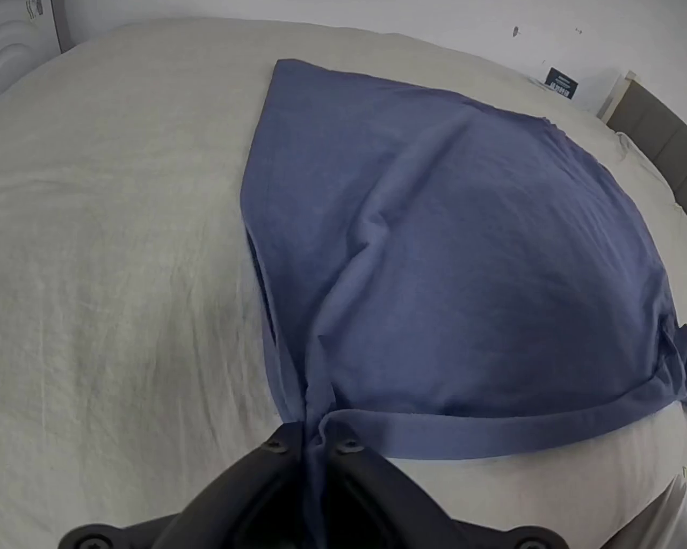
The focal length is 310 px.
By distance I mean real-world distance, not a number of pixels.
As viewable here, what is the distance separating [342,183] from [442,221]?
85 millimetres

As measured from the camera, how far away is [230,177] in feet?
0.721

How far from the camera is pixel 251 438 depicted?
13.0 centimetres

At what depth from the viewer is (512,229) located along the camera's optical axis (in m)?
0.253

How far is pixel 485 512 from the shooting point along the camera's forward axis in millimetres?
134

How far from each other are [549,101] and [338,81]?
821 millimetres

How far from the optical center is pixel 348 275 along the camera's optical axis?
181 millimetres

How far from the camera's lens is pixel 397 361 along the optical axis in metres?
0.166

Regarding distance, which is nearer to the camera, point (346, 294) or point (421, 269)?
point (346, 294)

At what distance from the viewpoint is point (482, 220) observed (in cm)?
25.1

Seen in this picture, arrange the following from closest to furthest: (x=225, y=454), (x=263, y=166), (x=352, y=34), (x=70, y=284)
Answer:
(x=225, y=454), (x=70, y=284), (x=263, y=166), (x=352, y=34)

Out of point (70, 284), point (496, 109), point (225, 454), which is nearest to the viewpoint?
point (225, 454)

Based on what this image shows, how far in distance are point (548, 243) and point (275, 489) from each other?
303mm

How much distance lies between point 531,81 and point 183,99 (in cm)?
118.2

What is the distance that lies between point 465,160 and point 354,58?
339 millimetres

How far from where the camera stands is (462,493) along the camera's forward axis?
0.454 ft

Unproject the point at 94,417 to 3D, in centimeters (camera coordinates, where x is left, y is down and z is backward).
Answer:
(12.8, 7.4, -11.0)

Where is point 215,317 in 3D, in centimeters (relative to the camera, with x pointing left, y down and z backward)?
(7.1, 2.4, -15.8)

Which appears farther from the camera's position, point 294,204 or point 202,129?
point 202,129

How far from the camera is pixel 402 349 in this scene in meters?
0.171

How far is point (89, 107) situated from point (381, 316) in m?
0.422

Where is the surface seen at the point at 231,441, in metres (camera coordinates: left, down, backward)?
(0.054, 0.082, -0.126)
